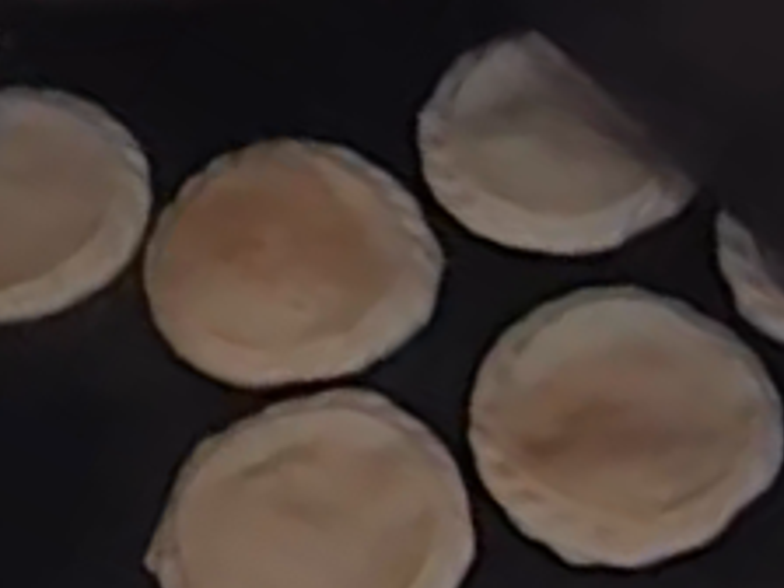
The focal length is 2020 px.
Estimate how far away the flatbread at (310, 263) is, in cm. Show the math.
Opposite edges: (142, 263), (444, 263)
Physical size ≈ 14.2 cm
Size in the image = 444 - 142 = 302 px
Distance = focal length · physical size / size in the image = 2020 · 14.2 / 302 = 95.0 cm
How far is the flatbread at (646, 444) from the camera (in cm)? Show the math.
Opposite edges: (467, 426), (783, 426)
Physical size ≈ 14.3 cm
Size in the image = 783 - 467 = 316 px
Distance = focal length · physical size / size in the image = 2020 · 14.3 / 316 = 91.4 cm
